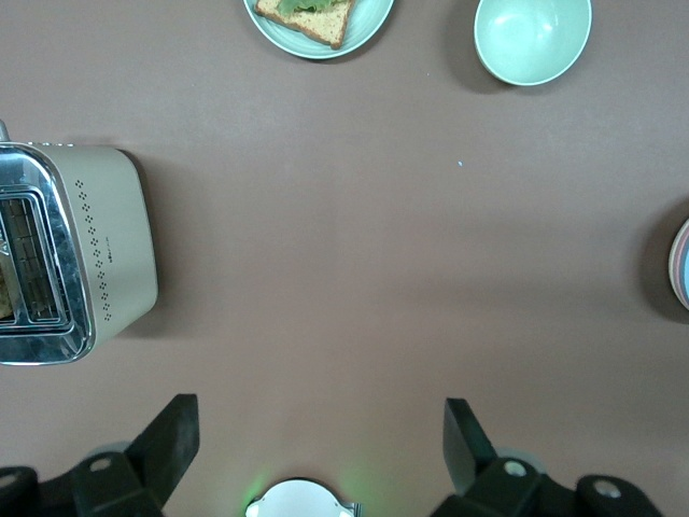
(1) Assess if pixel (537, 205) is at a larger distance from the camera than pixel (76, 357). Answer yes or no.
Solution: Yes
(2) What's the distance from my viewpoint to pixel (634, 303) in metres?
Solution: Roughly 0.617 meters.
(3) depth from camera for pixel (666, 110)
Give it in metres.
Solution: The depth is 0.552 meters.
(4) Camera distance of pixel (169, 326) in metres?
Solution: About 0.654 meters.
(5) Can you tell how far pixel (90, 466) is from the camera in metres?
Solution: 0.105 meters.
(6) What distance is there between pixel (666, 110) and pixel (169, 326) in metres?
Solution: That's roughly 0.776 meters.
